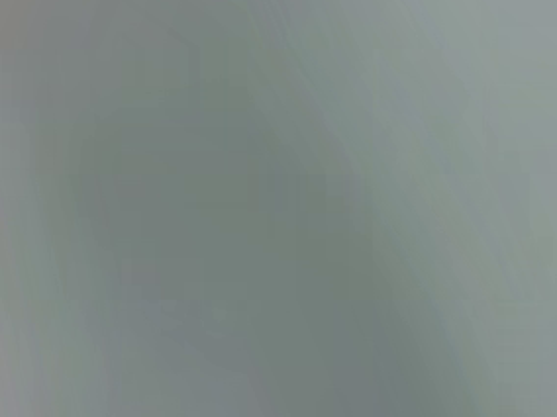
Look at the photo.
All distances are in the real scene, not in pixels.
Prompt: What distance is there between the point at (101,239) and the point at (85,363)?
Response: 31 mm

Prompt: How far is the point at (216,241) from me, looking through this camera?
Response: 273 mm

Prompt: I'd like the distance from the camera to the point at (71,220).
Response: 260 mm

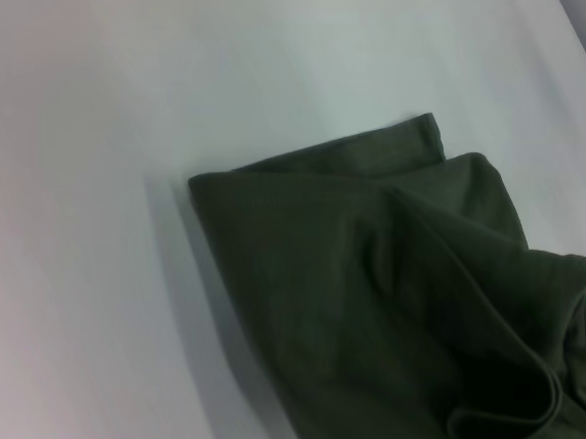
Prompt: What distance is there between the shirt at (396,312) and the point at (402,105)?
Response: 175 mm

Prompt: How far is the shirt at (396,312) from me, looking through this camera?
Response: 335 mm

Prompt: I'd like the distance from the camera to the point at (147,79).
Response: 304 mm

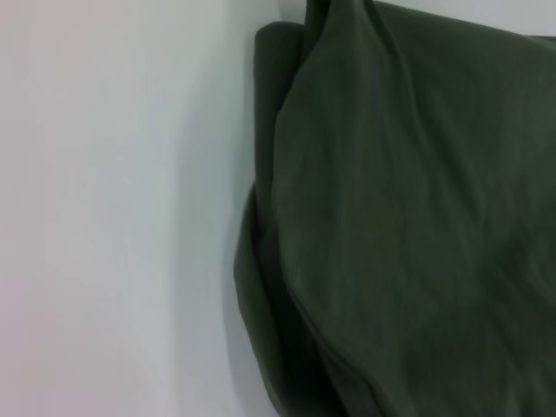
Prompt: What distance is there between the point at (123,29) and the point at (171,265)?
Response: 107 mm

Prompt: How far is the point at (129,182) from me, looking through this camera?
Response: 216 mm

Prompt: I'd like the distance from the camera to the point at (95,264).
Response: 202 mm

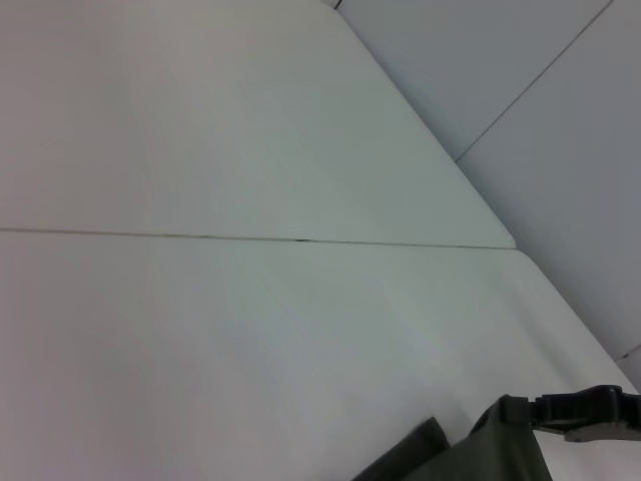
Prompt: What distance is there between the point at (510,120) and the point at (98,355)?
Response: 752 mm

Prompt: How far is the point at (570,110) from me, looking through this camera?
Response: 863 mm

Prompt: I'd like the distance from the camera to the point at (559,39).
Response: 870 mm

